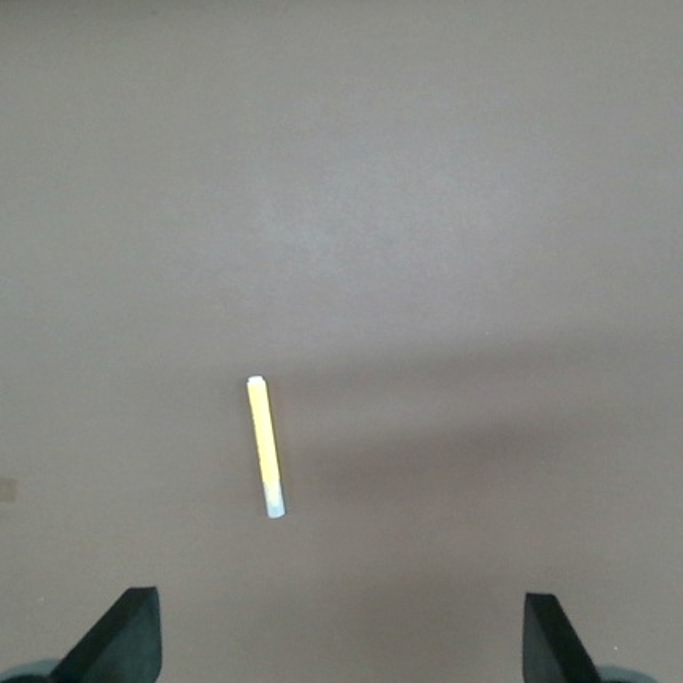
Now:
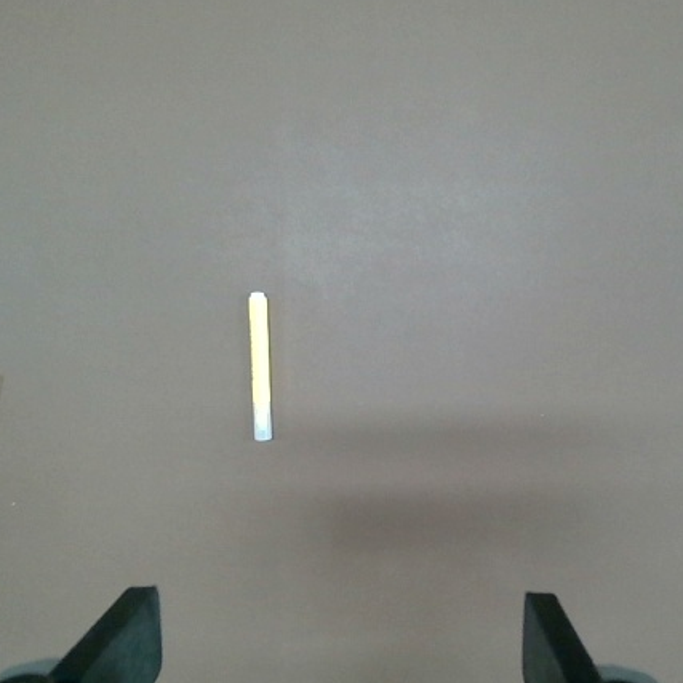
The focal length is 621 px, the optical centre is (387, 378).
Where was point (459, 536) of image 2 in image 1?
[475, 585]
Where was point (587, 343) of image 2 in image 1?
[581, 390]
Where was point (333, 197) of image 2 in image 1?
[319, 275]
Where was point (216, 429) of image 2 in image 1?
[230, 509]
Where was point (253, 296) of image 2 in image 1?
[251, 381]
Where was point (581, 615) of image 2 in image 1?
[598, 645]
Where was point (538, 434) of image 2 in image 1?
[541, 481]
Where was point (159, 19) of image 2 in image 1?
[126, 117]
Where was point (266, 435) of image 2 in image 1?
[279, 512]
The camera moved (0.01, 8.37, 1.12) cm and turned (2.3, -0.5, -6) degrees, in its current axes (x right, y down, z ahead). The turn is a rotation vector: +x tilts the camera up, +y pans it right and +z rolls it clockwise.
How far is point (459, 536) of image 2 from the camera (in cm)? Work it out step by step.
In image 1: (475, 585)
Lens distortion: small
Without the rotation = (475, 585) rotated by (-2.3, 0.5, 6) degrees = (458, 622)
Disparity in y = 622 - 536 = 86 px
Pixels from centre = 622 - 378 = 244 px
Depth = (focal length * move down - pixels from centre * move ahead) / disparity = (621 * 8.37 - 244 * 1.12) / 86 = (5197.77 - 273.28) / 86 = 4924.49 / 86 = 57.3 cm
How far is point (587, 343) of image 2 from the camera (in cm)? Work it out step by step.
In image 1: (581, 390)
Lens distortion: small
Without the rotation = (581, 390) rotated by (-2.3, 0.5, 6) degrees = (584, 436)
Disparity in y = 436 - 343 = 93 px
Pixels from centre = 436 - 378 = 58 px
Depth = (focal length * move down - pixels from centre * move ahead) / disparity = (621 * 8.37 - 58 * 1.12) / 93 = (5197.77 - 64.96) / 93 = 5132.81 / 93 = 55.2 cm
